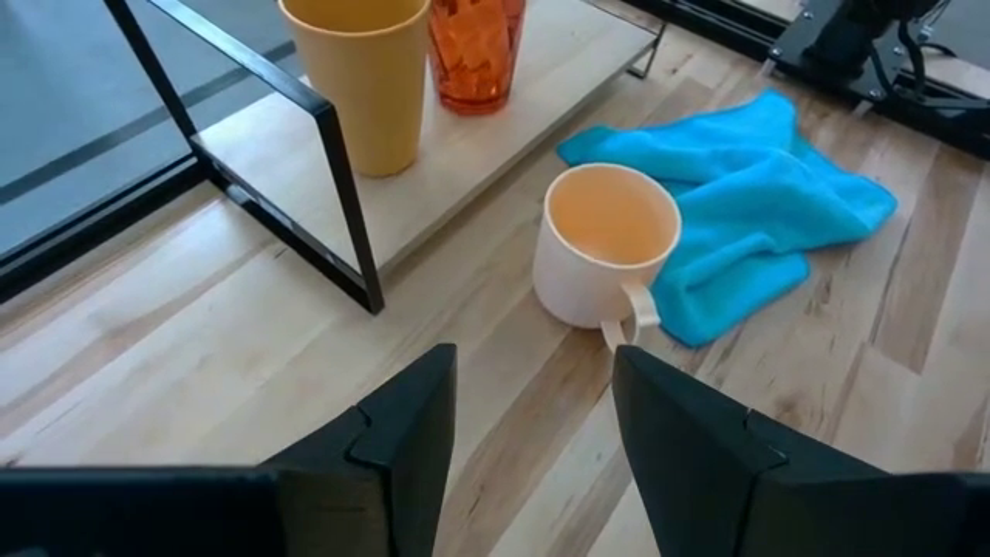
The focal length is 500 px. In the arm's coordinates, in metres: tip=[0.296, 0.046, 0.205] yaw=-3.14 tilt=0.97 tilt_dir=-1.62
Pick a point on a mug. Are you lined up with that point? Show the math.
Mug: at (602, 246)
Where the gripper would land if it went straight down: (490, 538)
Offset right in the image ≈ 0.081 m
Offset up in the image ≈ 0.198 m
Image right, in the arm's axes = (cos(yaw), sin(yaw)) = (cos(-3.14), sin(-3.14)) = (-1.000, -0.002)
Image up, in the arm's axes = (-sin(yaw), cos(yaw)) = (0.002, -1.000)
Move = offset right × image right + offset up × image up = 0.081 × (-1.000, -0.002) + 0.198 × (0.002, -1.000) = (-0.081, -0.198) m
Goal = tip + move = (0.296, 0.046) + (-0.081, -0.198) = (0.215, -0.152) m
Distance to move = √((-0.081)² + (-0.198)²) = 0.214 m
Lined up (within 0.02 m)? 0.214 ≥ 0.02, so no
